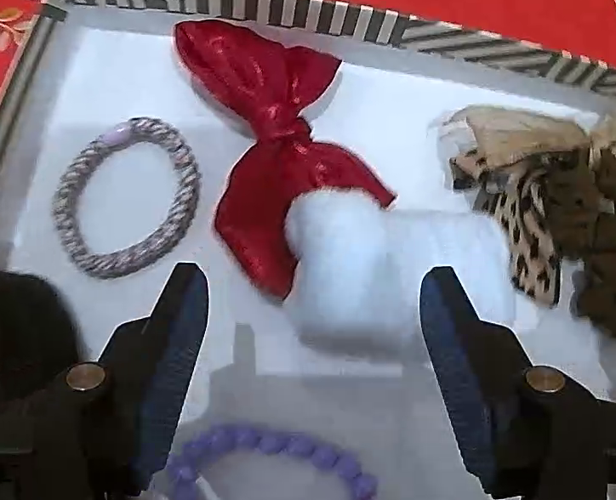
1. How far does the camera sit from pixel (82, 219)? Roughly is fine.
0.19 m
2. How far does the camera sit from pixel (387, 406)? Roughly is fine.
0.19 m
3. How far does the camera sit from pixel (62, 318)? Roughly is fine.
0.17 m
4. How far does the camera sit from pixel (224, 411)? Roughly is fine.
0.18 m
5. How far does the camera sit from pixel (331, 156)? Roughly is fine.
0.19 m
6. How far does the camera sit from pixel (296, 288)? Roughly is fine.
0.15 m
